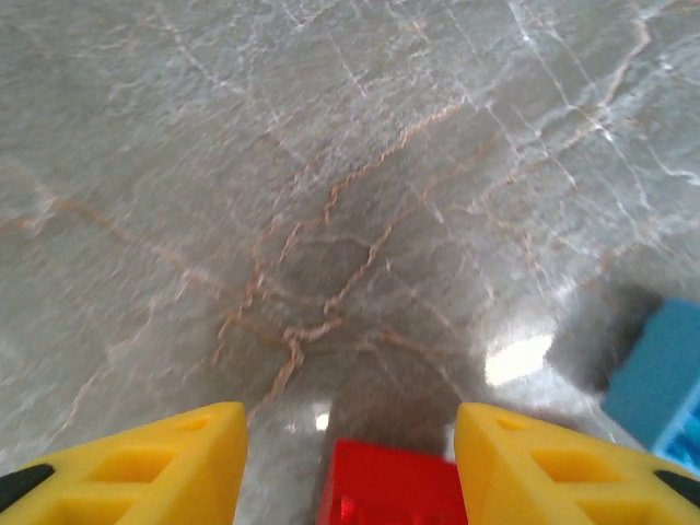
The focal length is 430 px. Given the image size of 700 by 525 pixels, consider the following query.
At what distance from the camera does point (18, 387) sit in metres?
0.108

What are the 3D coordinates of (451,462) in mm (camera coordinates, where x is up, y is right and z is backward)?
(-50, 27, -108)

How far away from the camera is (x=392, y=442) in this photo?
0.112 m

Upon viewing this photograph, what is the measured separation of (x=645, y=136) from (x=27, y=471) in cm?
13.4

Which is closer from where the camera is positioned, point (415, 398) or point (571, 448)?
point (571, 448)

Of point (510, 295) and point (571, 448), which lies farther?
point (510, 295)

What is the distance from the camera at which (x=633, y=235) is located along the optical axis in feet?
0.333

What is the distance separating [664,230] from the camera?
0.101m

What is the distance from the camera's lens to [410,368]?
4.24 inches

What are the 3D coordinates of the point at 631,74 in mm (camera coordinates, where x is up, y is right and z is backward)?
(42, 64, -95)

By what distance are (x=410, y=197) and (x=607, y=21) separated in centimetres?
5.7

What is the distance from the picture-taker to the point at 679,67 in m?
0.095

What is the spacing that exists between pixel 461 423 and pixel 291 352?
4.3 cm

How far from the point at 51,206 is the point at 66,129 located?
0.71 inches

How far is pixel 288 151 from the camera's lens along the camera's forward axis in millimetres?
98

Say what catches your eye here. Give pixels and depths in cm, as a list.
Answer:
- red brick [393, 486]: 9.5 cm
- light blue brick [662, 373]: 9.2 cm

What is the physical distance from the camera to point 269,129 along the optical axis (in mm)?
97
